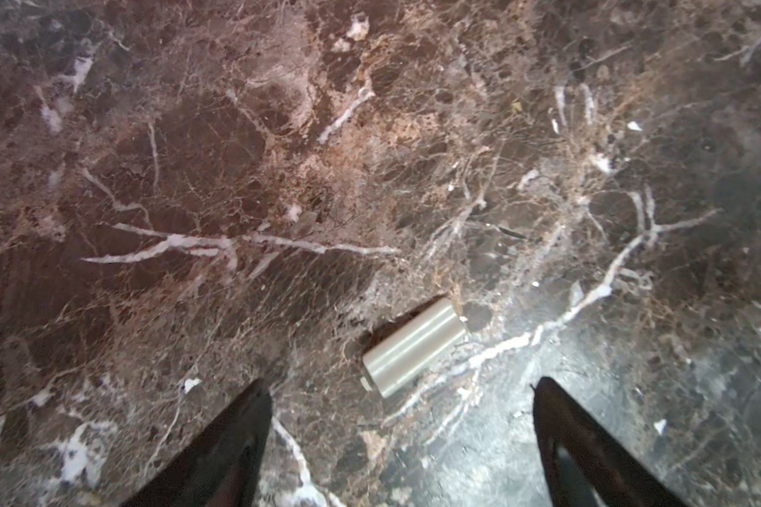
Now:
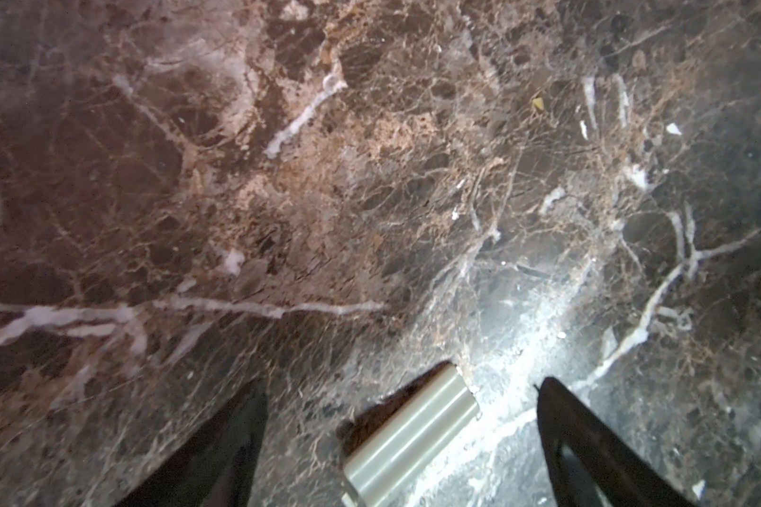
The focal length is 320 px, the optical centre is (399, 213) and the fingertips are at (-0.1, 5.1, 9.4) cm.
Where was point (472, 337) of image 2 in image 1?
[463, 279]
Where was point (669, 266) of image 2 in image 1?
[630, 235]
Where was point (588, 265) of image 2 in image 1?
[558, 230]
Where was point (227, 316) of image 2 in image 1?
[288, 249]
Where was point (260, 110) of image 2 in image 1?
[316, 112]
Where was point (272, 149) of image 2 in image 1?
[323, 138]
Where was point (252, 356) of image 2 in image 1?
[303, 278]
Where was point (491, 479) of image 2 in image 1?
[476, 391]
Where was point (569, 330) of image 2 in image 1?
[542, 281]
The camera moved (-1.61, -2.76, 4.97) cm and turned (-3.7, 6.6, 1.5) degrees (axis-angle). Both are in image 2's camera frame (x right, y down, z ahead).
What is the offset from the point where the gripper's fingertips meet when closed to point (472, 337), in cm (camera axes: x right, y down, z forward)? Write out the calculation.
Same point in image 1: (463, 279)
Lens distortion: small
Corrected for the turn = (463, 279) rotated by (3.7, -6.6, -1.5) degrees = (426, 256)
Shift in y = 256 - 337 = -81 px
Pixels from centre = 256 - 213 = 43 px
Depth = (focal length * move down - pixels from centre * move ahead) / shift = (320 * (-2.76) - 43 * 4.97) / (-81) = (-883.2 - 213.71) / (-81) = -1096.91 / (-81) = 13.5 cm
Right of the camera: about 3.1 cm
Down from the camera: about 4.9 cm
From the fingertips = (right, down, depth) - fingertips = (3.1, 4.9, 13.5) - (-0.1, 5.1, 9.4) = (3.2, -0.2, 4.1) cm
Between the fingers? no
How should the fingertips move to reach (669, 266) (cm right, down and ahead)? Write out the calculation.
Same point in image 1: (630, 235)
Lens distortion: small
Corrected for the turn = (630, 235) rotated by (3.7, -6.6, -1.5) degrees = (578, 208)
Shift in x = 578 - 669 = -91 px
Pixels from centre = 578 - 399 = 179 px
Depth = (focal length * move right - pixels from centre * move ahead) / shift = (320 * (-1.61) - 179 * 4.97) / (-91) = (-515.2 - 889.63) / (-91) = -1404.83 / (-91) = 15.4 cm
Right of the camera: about 13.0 cm
Down from the camera: about 2.4 cm
From the fingertips = (right, down, depth) - fingertips = (13.0, 2.4, 15.4) - (-0.1, 5.1, 9.4) = (13.1, -2.7, 6.0) cm
Between the fingers? no
